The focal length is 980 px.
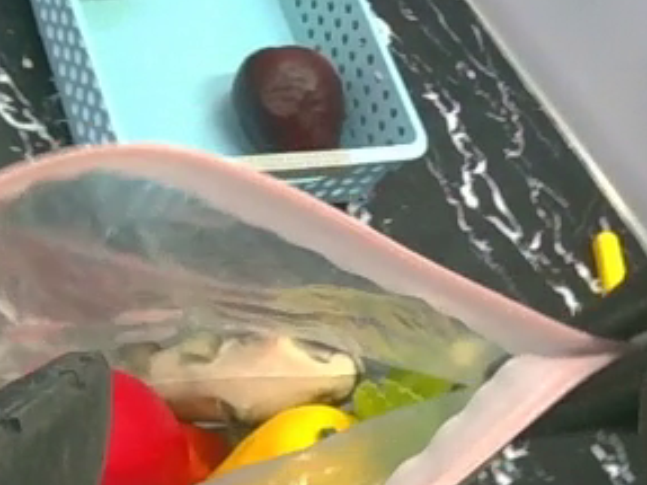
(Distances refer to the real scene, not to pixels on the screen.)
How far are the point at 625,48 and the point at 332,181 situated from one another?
34.9 cm

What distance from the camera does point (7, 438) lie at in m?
0.113

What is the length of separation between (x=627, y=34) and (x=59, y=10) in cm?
48.2

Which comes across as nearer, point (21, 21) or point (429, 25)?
point (21, 21)

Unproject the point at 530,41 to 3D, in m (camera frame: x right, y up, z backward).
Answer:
(0.196, 0.188, -0.909)

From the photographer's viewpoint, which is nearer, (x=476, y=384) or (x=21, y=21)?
(x=476, y=384)

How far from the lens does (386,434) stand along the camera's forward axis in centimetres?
24.4

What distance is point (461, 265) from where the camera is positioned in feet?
2.362

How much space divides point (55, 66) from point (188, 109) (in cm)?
9.1

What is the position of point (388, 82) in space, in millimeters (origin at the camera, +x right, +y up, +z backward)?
(45, 108, -662)

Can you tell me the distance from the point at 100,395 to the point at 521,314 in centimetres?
12.5

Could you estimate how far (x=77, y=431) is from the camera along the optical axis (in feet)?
0.450

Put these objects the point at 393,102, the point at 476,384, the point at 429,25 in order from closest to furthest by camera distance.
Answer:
the point at 476,384
the point at 393,102
the point at 429,25

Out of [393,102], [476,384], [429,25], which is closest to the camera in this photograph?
[476,384]

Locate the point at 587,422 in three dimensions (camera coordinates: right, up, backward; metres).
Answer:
(0.070, -0.047, -0.251)

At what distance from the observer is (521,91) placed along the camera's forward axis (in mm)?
853

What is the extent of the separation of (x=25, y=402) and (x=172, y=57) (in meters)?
0.595

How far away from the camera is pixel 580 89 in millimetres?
884

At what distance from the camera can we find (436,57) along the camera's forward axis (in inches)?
32.53

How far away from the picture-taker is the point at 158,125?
2.163 feet

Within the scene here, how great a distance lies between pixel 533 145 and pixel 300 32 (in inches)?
8.84

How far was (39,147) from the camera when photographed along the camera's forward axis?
0.618 m
